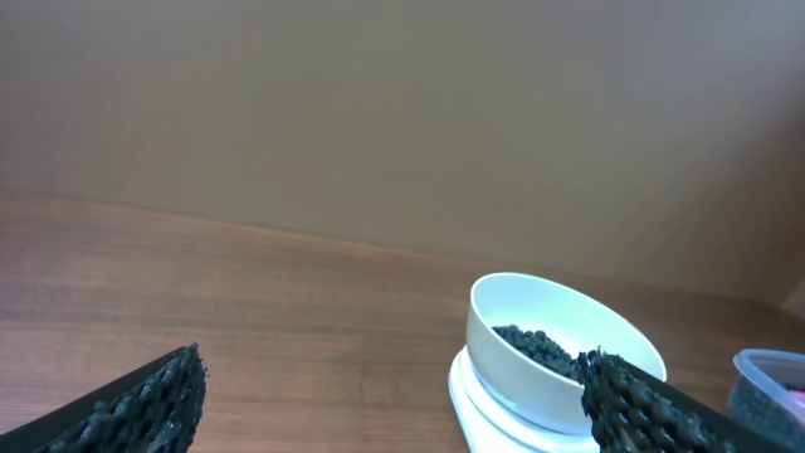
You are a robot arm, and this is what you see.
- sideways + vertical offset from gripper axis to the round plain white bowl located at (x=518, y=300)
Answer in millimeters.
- Right 120 mm, down 183 mm
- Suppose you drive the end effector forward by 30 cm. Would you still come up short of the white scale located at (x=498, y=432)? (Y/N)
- N
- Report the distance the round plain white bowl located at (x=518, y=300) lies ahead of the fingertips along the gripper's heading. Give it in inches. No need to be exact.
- 11 in
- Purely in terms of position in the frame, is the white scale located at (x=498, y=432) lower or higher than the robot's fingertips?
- Lower
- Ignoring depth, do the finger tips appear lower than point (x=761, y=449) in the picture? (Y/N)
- N
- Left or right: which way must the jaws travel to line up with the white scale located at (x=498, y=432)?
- Right
